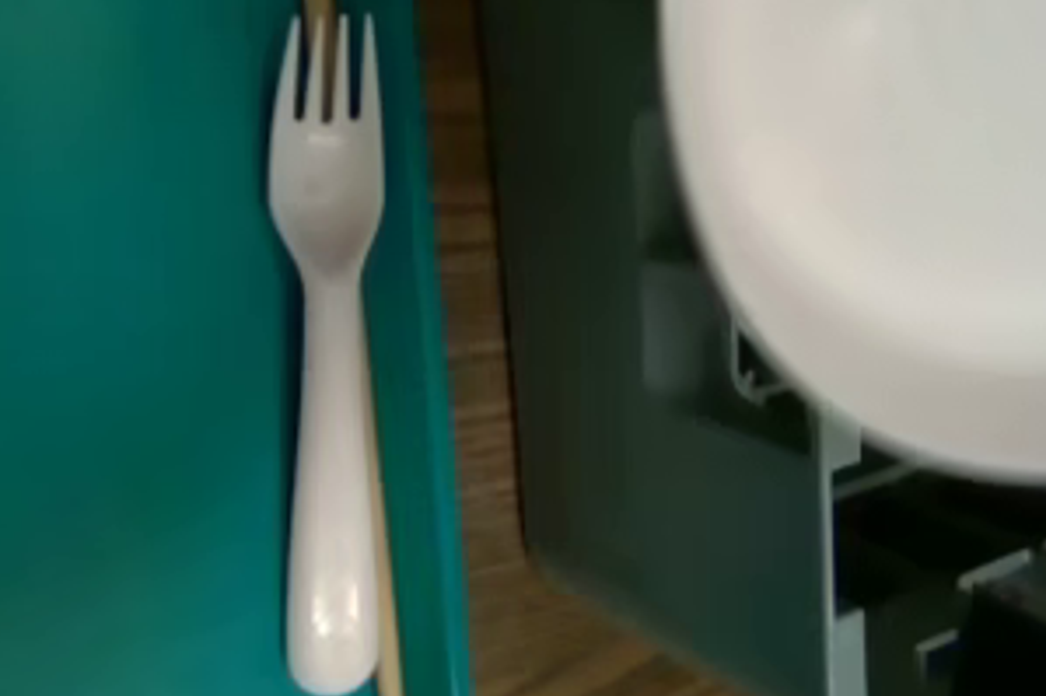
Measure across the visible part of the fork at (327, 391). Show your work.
Actual span ≈ 15.6 cm
Edges: (327, 26), (327, 694)
Apparent span = 694 − 26 = 668 px
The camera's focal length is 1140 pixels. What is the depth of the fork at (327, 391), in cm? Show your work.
Distance from the camera = focal length × actual span / apparent span = 1140 × 15.6 / 668 = 26.6 cm
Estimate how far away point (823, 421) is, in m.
0.200
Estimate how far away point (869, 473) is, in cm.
32.7
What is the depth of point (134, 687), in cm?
25.5
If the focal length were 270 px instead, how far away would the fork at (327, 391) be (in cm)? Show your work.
Distance from the camera = focal length × actual span / apparent span = 270 × 15.6 / 668 = 6.3 cm
